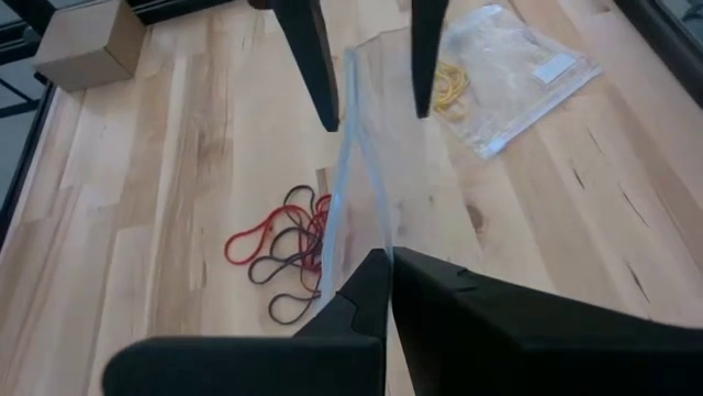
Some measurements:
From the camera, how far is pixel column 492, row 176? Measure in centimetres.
about 32.5 cm

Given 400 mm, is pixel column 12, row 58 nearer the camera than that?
no

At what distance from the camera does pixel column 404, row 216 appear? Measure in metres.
about 0.324 m

